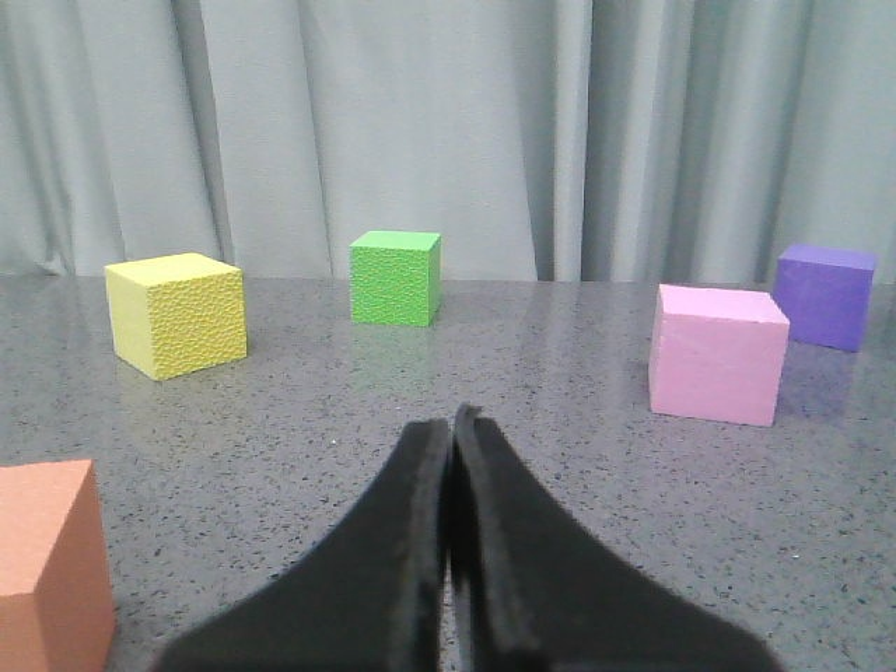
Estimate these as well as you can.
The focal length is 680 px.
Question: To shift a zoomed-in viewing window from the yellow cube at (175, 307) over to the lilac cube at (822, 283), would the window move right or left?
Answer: right

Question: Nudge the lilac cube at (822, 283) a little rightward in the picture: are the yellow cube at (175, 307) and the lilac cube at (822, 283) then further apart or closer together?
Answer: further apart

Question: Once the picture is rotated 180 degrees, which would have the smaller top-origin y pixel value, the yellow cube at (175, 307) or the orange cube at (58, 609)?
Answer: the orange cube

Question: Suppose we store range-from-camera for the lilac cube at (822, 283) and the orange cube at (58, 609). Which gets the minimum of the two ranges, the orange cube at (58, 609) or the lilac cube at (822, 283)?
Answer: the orange cube

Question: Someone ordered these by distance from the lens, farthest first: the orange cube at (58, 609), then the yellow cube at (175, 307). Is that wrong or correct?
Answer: wrong

